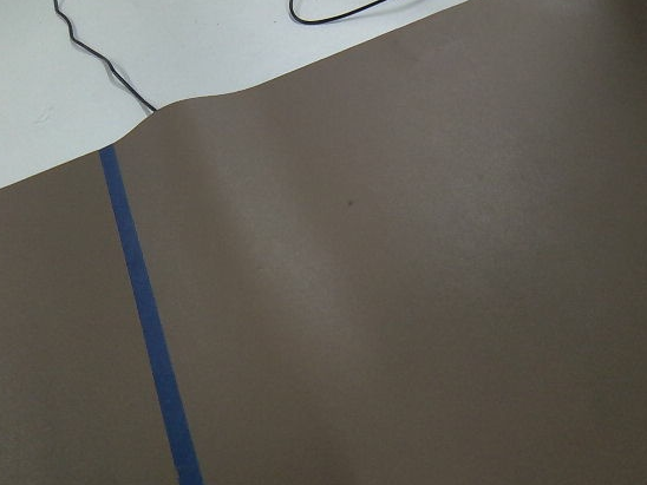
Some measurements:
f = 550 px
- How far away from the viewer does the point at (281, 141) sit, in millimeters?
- 334 millimeters.
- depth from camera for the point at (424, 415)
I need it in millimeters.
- 235 millimeters.
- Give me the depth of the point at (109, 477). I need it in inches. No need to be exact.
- 10 inches.
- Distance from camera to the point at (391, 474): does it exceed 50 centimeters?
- No.
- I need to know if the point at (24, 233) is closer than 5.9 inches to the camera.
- No.
